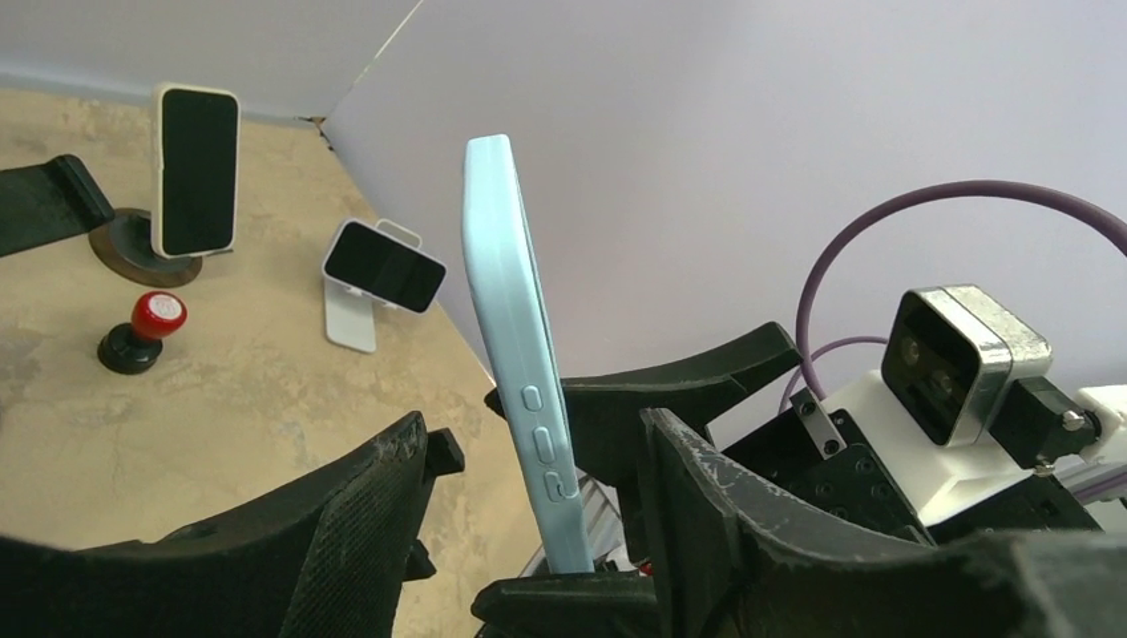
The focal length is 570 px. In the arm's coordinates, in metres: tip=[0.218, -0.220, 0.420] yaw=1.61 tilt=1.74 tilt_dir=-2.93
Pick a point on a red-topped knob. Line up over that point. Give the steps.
Red-topped knob: pixel (158, 318)
Spot straight below the gripper: below the picture
Offset right in the picture ≈ -0.120 m
Offset up in the picture ≈ 0.265 m
Picture right, in the arm's axes = (cos(yaw), sin(yaw)) = (cos(1.61), sin(1.61)) = (-0.039, 0.999)
Picture up, in the arm's axes = (-sin(yaw), cos(yaw)) = (-0.999, -0.039)
Move = offset right × picture right + offset up × picture up = -0.120 × (-0.039, 0.999) + 0.265 × (-0.999, -0.039) = (-0.260, -0.130) m
New position = tip + move = (0.218, -0.220) + (-0.260, -0.130) = (-0.042, -0.350) m
Length of the move = √((-0.260)² + (-0.130)²) = 0.291 m
Lined up before moving (within 0.02 m)? 0.291 ≥ 0.02, so no
